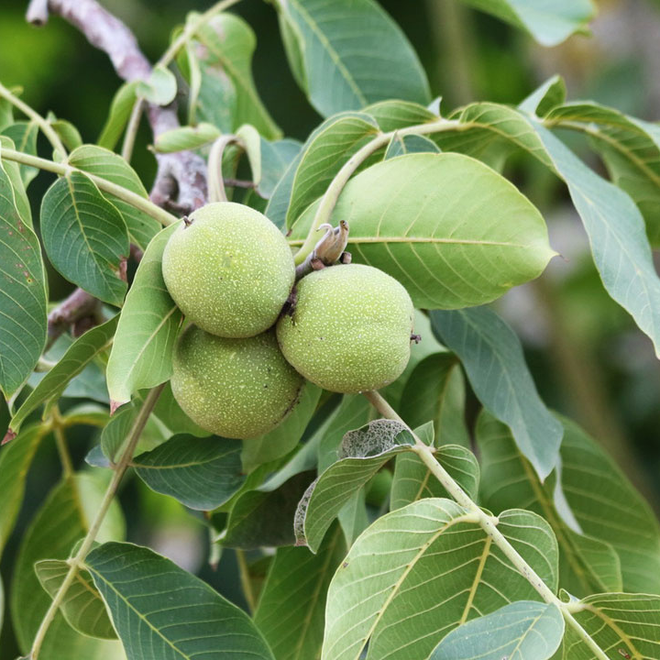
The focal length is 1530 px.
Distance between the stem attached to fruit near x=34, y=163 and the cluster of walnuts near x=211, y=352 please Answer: about 0.086 m
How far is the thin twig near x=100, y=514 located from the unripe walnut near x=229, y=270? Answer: about 0.104 m
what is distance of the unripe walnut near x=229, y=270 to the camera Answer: about 0.460 m
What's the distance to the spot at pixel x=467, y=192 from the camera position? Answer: about 0.487 m
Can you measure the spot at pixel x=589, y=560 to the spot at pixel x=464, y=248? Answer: about 0.146 m
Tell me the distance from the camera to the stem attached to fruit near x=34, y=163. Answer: about 0.500 m
